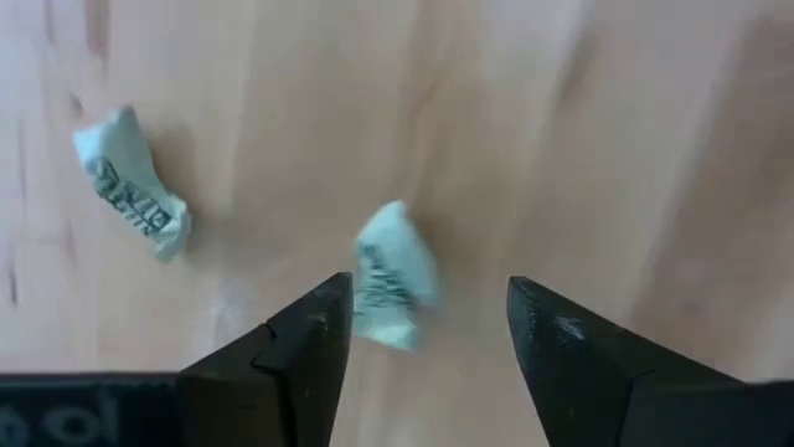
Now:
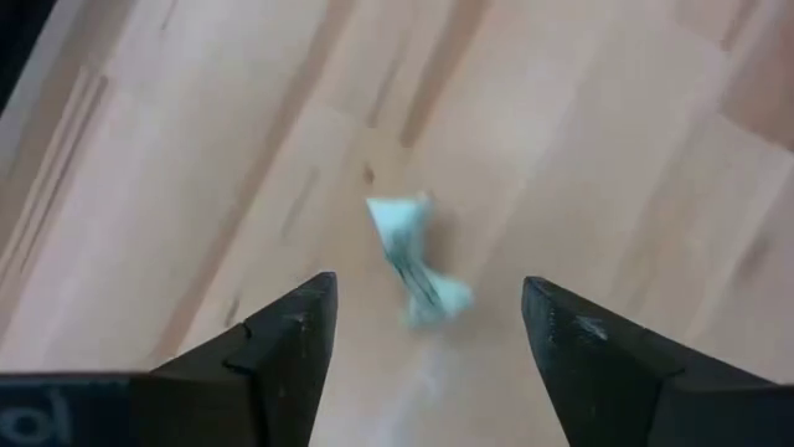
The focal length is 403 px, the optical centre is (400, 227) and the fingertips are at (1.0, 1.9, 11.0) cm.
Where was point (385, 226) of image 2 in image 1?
[84, 159]
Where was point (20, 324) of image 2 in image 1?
out of view
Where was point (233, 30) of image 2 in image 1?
out of view
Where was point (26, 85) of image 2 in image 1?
out of view
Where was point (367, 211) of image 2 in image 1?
[74, 148]
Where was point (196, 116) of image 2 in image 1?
out of view
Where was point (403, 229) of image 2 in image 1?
[95, 156]
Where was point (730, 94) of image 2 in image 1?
out of view
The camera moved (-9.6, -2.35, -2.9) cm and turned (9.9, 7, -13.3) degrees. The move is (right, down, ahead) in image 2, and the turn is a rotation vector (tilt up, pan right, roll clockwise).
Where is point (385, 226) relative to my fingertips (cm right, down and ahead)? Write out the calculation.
Match in image 1: (84, 159)
Lens distortion: small
Corrected for the turn = (84, 159) rotated by (-9.9, -7, 13.3) degrees = (27, 143)
Parallax in x = 27 − 385 = -358 px
Pixels from centre = 27 − 400 = -373 px
Depth = (focal length × move right − pixels from centre × move ahead) ÷ parallax = (403 × (-9.6) − (-373) × (-2.9)) ÷ (-358) = (-3868.8 − 1081.7) ÷ (-358) = -4950.5 ÷ (-358) = 13.8 cm
Right of the camera = (x − centre x) × depth ÷ focal length = (385 − 400) × 13.8 ÷ 403 = -0.5 cm
Down from the camera = (y − centre y) × depth ÷ focal length = (226 − 227) × 13.8 ÷ 403 = 0.0 cm
Offset = (right, down, depth) − fingertips = (-0.5, 0.0, 13.8) − (1.0, 1.9, 11.0) = (-1.5, -1.9, 2.8) cm
Is that point where the fingertips would close? no
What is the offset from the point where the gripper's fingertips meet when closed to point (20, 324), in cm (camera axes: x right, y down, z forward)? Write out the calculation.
Match in image 1: out of view, so can't triangulate
Depth ≈ 14.9 cm
Right of the camera ≈ -14.2 cm
Down from the camera ≈ 3.6 cm
Offset = (right, down, depth) − fingertips = (-14.2, 3.6, 14.9) − (1.0, 1.9, 11.0) = (-15.2, 1.7, 3.9) cm
Is that point where the fingertips would close? no
